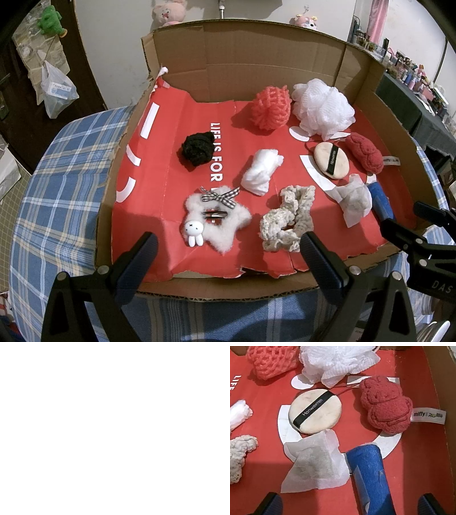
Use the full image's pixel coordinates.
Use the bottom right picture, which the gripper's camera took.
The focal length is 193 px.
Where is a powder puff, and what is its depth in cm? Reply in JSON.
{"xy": [316, 411], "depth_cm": 19.1}
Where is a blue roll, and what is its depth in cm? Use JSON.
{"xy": [372, 488], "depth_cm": 14.8}
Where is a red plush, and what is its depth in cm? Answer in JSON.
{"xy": [386, 405], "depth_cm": 17.1}
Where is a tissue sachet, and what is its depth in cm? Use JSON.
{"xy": [316, 464], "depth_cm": 15.8}
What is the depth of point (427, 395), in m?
0.18
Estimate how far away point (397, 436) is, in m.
0.19
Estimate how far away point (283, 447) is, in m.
0.18
